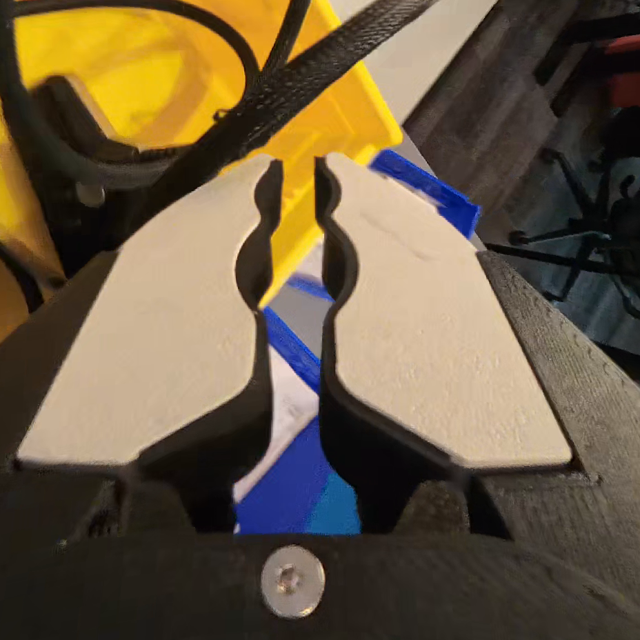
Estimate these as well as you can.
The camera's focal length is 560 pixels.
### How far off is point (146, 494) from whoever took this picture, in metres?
0.065 m

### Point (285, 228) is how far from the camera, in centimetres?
23.6 cm

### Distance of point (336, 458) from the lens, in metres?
0.083 m

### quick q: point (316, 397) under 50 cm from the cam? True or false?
false

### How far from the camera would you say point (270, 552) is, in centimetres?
5.8 cm

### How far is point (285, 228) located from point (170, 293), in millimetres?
153 mm

